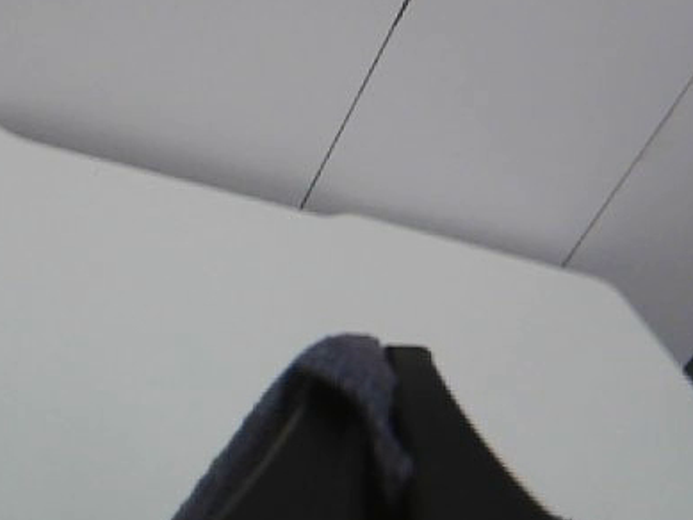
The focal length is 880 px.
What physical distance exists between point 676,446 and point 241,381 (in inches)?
18.30

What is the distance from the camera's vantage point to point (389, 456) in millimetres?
95

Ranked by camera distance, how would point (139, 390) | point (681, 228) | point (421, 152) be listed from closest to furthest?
point (139, 390)
point (421, 152)
point (681, 228)

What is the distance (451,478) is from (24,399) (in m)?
0.542

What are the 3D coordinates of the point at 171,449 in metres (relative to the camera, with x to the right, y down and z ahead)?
(-0.115, 0.124, 0.599)

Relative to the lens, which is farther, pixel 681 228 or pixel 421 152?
pixel 681 228

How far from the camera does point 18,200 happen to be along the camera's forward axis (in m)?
0.748

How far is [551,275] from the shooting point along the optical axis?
1.105 metres

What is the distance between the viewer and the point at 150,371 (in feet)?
2.128

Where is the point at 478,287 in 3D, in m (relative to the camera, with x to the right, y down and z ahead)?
(0.148, 0.031, 0.985)

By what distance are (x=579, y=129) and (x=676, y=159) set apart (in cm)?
17.0

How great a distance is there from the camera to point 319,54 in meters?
0.894

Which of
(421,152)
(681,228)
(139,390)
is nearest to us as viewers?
(139,390)

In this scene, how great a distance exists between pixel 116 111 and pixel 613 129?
0.596 meters

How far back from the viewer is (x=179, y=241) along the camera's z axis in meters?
0.800

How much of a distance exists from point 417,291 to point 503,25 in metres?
0.303

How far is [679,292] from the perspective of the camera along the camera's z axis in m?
1.311

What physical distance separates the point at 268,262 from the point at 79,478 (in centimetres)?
32.8

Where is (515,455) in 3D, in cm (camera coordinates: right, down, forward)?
(14.3, 16.4, 75.9)

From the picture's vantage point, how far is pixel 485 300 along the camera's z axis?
968 millimetres

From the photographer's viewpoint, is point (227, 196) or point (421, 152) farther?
point (421, 152)

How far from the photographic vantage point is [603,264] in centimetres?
122.0
